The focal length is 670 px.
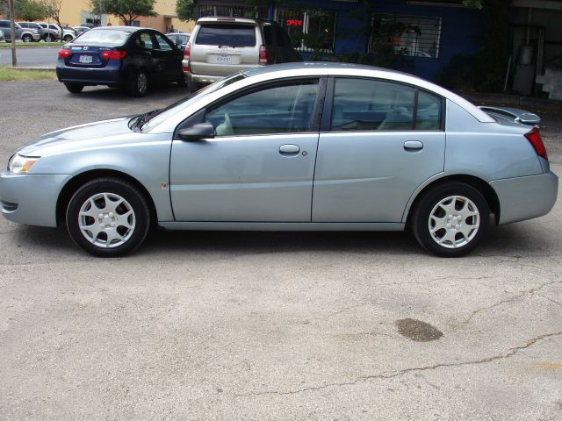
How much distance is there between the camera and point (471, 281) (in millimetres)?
5234

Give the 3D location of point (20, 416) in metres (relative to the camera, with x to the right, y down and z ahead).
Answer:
(-1.31, 1.03, 3.34)

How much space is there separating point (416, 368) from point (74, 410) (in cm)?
191

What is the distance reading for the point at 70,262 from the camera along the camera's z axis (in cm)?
541

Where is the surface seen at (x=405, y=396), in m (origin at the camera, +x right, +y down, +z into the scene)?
(0.67, 1.00, 3.58)

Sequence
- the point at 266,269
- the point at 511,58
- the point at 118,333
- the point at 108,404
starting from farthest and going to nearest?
1. the point at 511,58
2. the point at 266,269
3. the point at 118,333
4. the point at 108,404

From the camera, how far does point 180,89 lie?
55.4ft

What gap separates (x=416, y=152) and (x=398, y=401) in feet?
8.38

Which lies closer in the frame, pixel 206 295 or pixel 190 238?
pixel 206 295

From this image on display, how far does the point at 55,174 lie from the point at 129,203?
0.63m

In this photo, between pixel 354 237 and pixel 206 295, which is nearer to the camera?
pixel 206 295

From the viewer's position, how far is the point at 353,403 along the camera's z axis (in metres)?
3.51

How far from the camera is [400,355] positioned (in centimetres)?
403

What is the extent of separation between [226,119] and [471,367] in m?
2.82

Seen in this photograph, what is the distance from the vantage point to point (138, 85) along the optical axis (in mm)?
14664

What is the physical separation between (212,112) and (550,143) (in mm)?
8070

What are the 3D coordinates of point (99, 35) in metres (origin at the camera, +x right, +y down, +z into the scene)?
(-3.95, -3.82, 14.53)

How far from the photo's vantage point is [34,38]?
175ft

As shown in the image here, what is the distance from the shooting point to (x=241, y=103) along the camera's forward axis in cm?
558

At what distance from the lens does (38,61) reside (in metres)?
28.6

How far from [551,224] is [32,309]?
507cm

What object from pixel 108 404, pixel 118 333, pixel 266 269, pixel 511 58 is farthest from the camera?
pixel 511 58

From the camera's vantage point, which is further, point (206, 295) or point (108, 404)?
point (206, 295)
